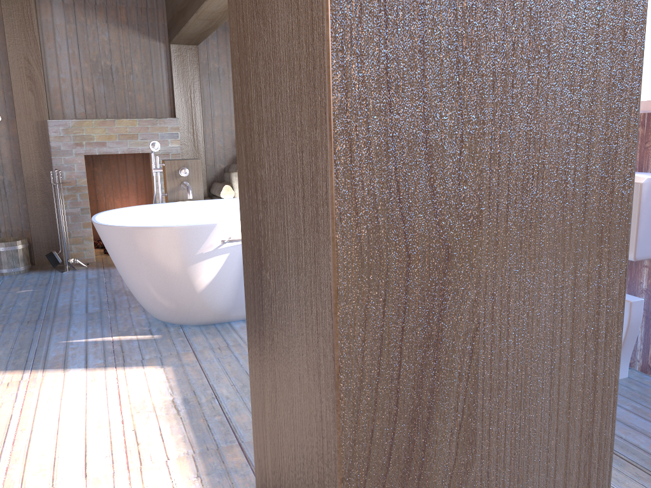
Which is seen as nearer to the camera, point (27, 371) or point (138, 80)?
point (27, 371)

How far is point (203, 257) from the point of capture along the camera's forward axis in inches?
123

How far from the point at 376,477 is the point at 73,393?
2.50 meters

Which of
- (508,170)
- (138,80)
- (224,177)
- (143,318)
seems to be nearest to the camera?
(508,170)

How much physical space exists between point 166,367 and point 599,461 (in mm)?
2562

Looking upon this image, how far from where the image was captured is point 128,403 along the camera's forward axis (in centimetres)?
243

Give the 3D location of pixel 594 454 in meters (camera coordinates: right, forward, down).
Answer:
(0.23, 0.47, 0.18)

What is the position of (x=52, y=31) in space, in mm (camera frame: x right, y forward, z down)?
(-2418, 4993, -1883)

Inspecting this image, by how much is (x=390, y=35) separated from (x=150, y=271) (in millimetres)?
2990

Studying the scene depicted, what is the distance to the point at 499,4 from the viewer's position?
0.37 m

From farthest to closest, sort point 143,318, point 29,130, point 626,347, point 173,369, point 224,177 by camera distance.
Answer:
point 224,177, point 29,130, point 143,318, point 173,369, point 626,347

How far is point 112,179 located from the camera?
648cm

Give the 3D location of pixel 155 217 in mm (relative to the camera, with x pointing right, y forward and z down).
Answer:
(-1211, 4016, -188)

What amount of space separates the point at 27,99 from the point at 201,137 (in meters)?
1.53

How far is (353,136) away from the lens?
344mm

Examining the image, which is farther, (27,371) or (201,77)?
(201,77)

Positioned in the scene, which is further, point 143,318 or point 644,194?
point 143,318

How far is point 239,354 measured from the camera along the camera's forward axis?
2927mm

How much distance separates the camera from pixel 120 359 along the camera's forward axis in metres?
2.91

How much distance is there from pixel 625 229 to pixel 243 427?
198cm

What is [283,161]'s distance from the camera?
16.9 inches

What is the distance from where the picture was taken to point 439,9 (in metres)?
0.35

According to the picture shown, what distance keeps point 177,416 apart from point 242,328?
1047 millimetres
